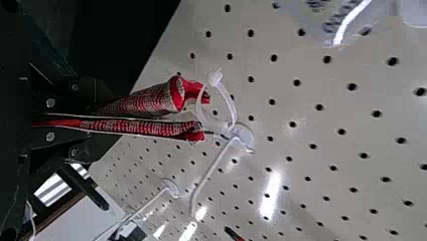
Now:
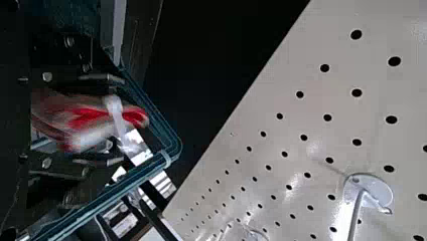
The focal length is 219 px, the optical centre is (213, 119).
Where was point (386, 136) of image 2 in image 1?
[249, 92]
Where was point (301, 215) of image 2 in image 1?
[198, 161]
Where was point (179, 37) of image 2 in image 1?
out of view
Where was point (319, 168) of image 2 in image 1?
[209, 119]
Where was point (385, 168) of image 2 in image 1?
[248, 117]
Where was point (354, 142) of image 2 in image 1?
[231, 97]
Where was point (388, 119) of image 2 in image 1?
[249, 79]
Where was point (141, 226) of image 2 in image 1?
[74, 193]
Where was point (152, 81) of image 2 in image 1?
[79, 38]
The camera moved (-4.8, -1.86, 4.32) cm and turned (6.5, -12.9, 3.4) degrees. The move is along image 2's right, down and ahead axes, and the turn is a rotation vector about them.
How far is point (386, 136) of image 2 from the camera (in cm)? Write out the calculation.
Same point in image 1: (249, 92)
Lens distortion: small
Without the rotation = (249, 92) rotated by (-6.5, 12.9, -3.4) degrees = (301, 112)
Disparity in x = 301 - 386 = -85 px
Pixels from centre = 301 - 213 = 88 px
Depth = (focal length * move right - pixels from centre * move ahead) / disparity = (219 * (-4.8) - 88 * 4.32) / (-85) = (-1051.2 - 380.16) / (-85) = -1431.36 / (-85) = 16.8 cm
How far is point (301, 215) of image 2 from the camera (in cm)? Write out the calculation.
Same point in image 1: (198, 161)
Lens distortion: small
Without the rotation = (198, 161) rotated by (-6.5, 12.9, -3.4) degrees = (251, 188)
Disparity in x = 251 - 301 = -50 px
Pixels from centre = 251 - 213 = 38 px
Depth = (focal length * move right - pixels from centre * move ahead) / disparity = (219 * (-4.8) - 38 * 4.32) / (-50) = (-1051.2 - 164.16) / (-50) = -1215.36 / (-50) = 24.3 cm
